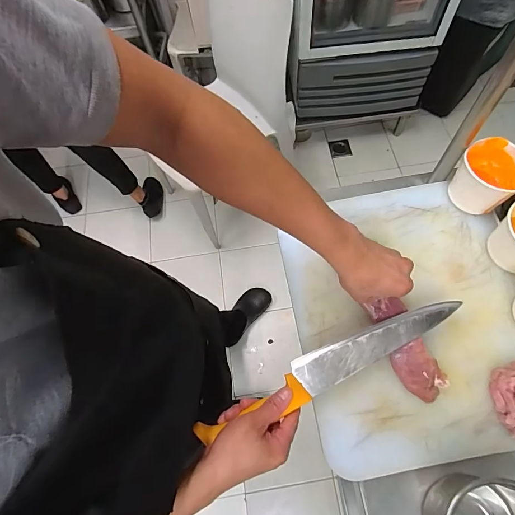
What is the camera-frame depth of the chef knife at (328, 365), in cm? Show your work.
Edge pixels: (202, 443), (444, 301)
Actual span across the line of sight ~ 35.3 cm
Apparent span = sqrt((444 - 202)**2 + (443 - 301)**2) = 281 px
Focal length ~ 340 px
Depth = focal length * actual span / apparent span = 340 * 35.3 / 281 = 42.7 cm
